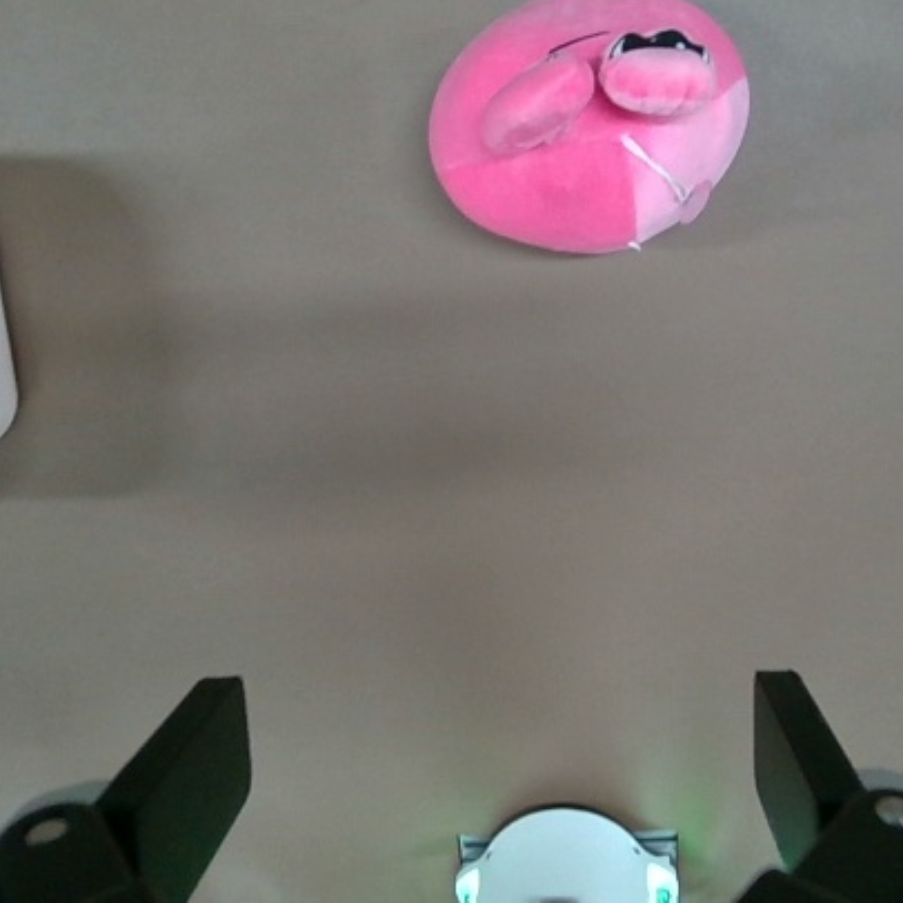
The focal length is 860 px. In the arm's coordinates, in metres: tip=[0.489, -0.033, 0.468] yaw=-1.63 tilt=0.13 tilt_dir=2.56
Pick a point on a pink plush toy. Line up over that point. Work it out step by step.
Pink plush toy: at (590, 114)
Spot straight below the gripper: (580, 308)
Offset right in the image ≈ 0.012 m
Offset up in the image ≈ 0.122 m
Image right, in the arm's axes = (cos(yaw), sin(yaw)) = (cos(-1.63), sin(-1.63)) = (-0.059, -0.998)
Image up, in the arm's axes = (-sin(yaw), cos(yaw)) = (0.998, -0.059)
Move = offset right * image right + offset up * image up = 0.012 * (-0.059, -0.998) + 0.122 * (0.998, -0.059) = (0.121, -0.019) m
Goal = tip + move = (0.489, -0.033) + (0.121, -0.019) = (0.610, -0.052) m
Length of the move = sqrt(0.121^2 + (-0.019)^2) = 0.122 m
Already lined up (within 0.02 m)? 0.122 >= 0.02, so no
